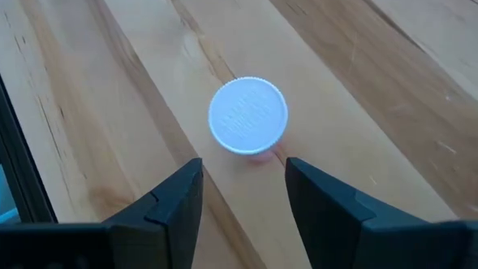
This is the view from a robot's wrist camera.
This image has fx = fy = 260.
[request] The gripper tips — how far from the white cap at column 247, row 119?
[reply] 2.7 cm
